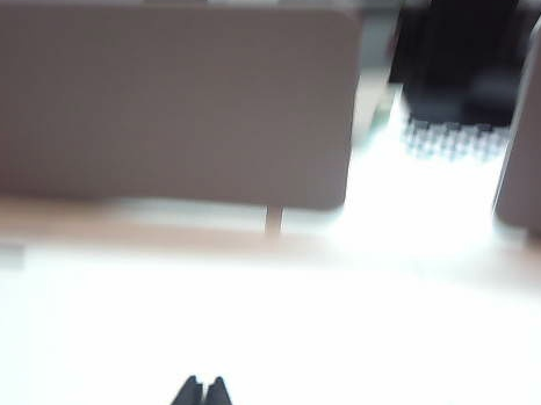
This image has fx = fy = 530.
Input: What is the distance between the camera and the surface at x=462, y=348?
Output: approximately 57.5 cm
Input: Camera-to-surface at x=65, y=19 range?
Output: approximately 64.3 cm
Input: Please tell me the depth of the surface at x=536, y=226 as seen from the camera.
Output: approximately 73.6 cm
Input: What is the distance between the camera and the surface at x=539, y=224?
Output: approximately 73.5 cm
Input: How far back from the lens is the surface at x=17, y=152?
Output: approximately 75.8 cm
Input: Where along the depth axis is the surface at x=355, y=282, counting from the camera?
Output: approximately 66.7 cm
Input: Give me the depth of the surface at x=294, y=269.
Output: approximately 68.5 cm
